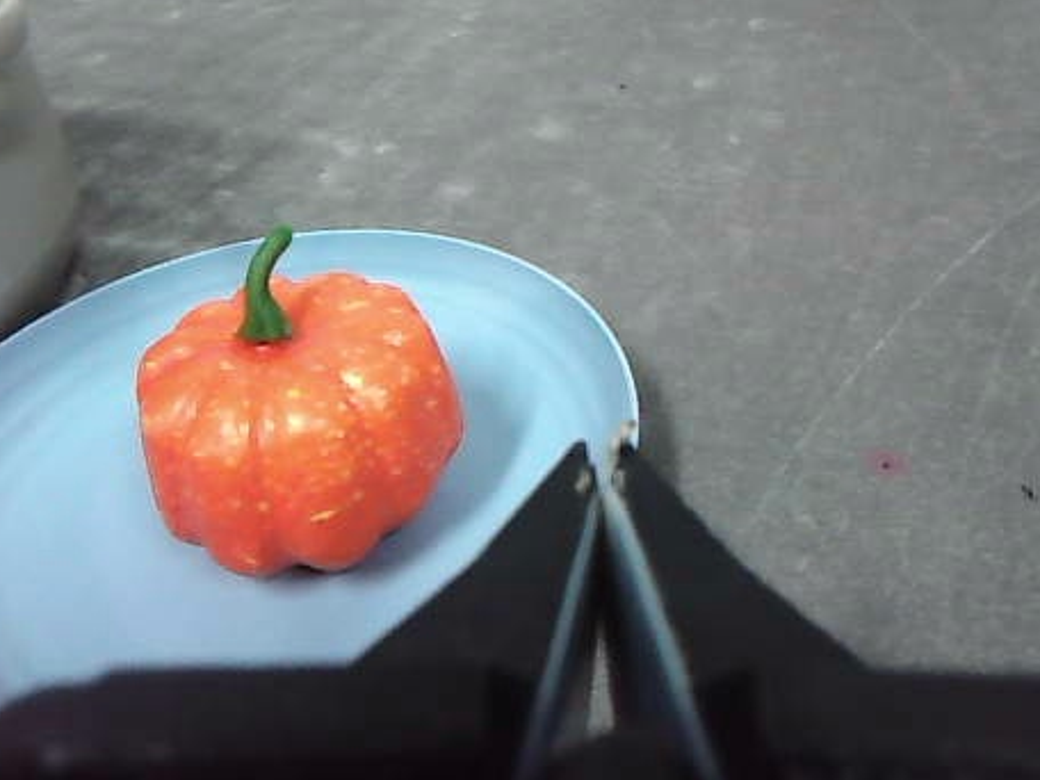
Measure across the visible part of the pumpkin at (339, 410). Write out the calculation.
Real span ≈ 7.5 cm
Endpoints: (154, 482), (450, 368)
Span in pixels = √((450 - 154)² + (482 - 368)²) = 317 px
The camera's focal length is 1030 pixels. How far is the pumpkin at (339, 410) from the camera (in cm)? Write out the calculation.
Distance = focal length × real span / span in pixels = 1030 × 7.5 / 317 = 24.4 cm
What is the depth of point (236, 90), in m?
0.53
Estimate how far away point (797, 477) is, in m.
0.29
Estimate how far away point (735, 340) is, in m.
0.34
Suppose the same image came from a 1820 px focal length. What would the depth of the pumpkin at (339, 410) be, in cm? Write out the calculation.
Distance = focal length × real span / span in pixels = 1820 × 7.5 / 317 = 43.1 cm
